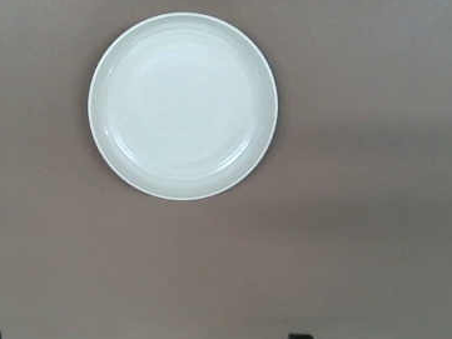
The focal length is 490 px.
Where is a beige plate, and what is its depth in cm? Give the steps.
Location: (183, 106)
Edges: (87, 106), (278, 106)
Span in pixels = 278 − 87 = 191 px
Real span ≈ 20.0 cm
Depth = focal length × real span ÷ span in pixels = 490 × 20.0 ÷ 191 = 51.3 cm
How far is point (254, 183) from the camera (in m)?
0.56
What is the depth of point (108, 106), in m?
0.52
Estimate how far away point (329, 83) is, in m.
0.52
